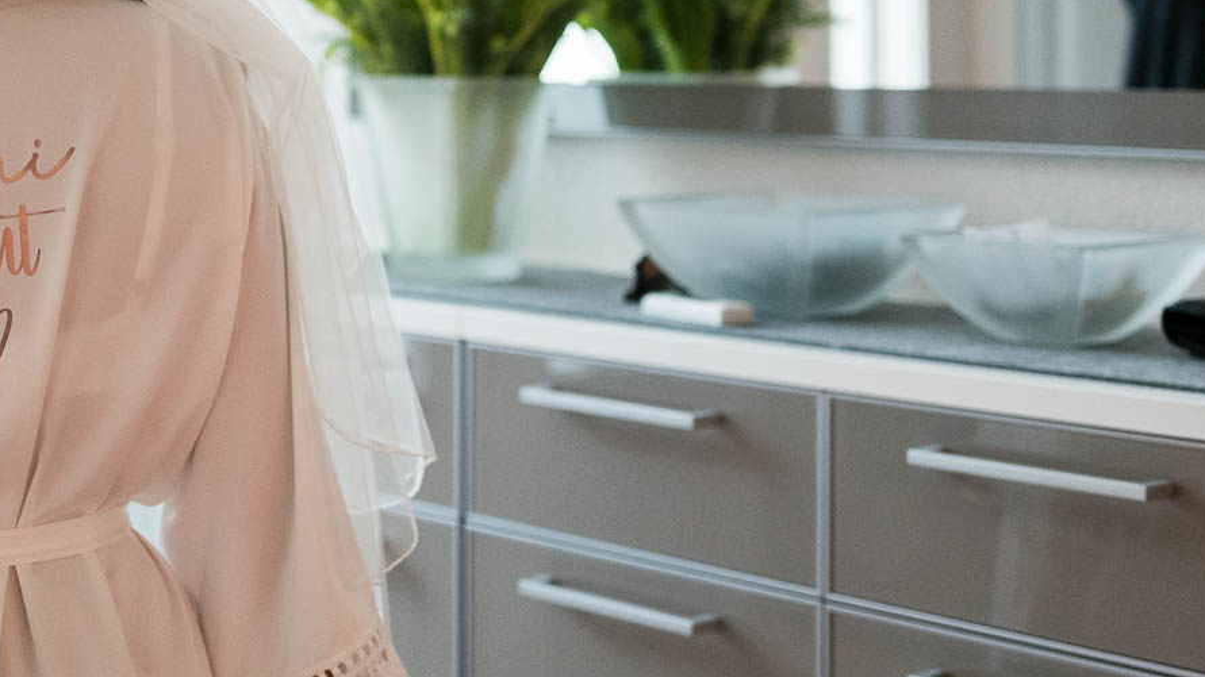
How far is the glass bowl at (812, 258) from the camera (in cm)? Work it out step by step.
Opposite edges: (621, 212), (963, 212)
True span ≈ 33.8 cm
Span in the image = 963 − 621 = 342 px
Focal length ≈ 2070 px
Depth = focal length × true span ÷ span in the image = 2070 × 33.8 ÷ 342 = 204.6 cm
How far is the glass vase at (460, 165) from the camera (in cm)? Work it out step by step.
Opposite edges: (449, 76), (449, 280)
True span ≈ 23.8 cm
Span in the image = 280 − 76 = 204 px
Depth = focal length × true span ÷ span in the image = 2070 × 23.8 ÷ 204 = 241.5 cm
